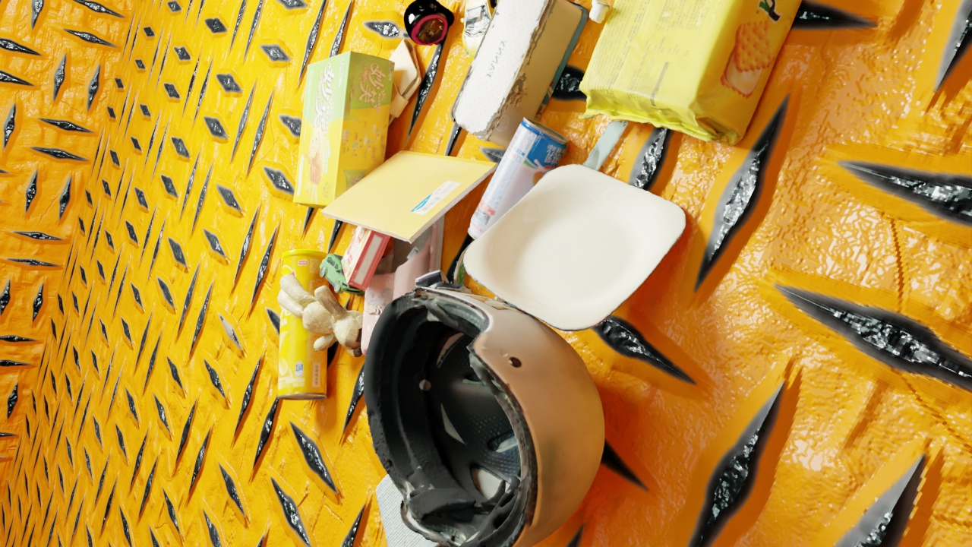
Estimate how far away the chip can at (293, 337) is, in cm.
101.1
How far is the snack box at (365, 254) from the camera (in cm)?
88.9
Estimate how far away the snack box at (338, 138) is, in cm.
98.3
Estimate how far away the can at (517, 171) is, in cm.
72.8
